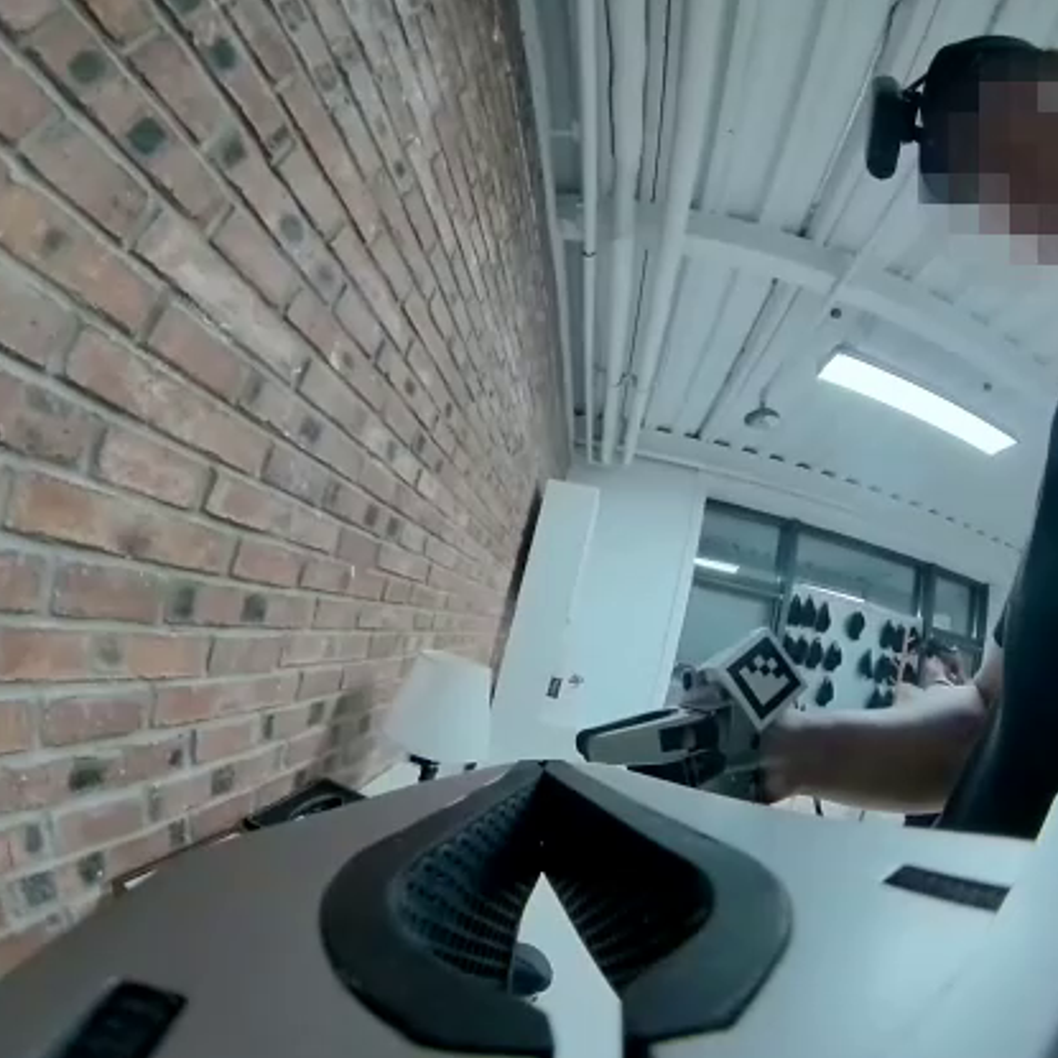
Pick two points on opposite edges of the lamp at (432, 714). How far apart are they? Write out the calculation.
True size ~ 18.8 cm
Edge pixels: (389, 713), (488, 717)
Apparent size = sqrt((488 - 389)**2 + (717 - 713)**2) = 99 px
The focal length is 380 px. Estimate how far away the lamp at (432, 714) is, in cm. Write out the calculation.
Depth = focal length * true size / apparent size = 380 * 18.8 / 99 = 72.2 cm
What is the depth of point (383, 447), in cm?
62.6
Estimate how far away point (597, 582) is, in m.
2.867
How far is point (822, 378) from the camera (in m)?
1.461
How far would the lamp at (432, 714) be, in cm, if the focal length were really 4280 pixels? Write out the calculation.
Depth = focal length * true size / apparent size = 4280 * 18.8 / 99 = 812.8 cm
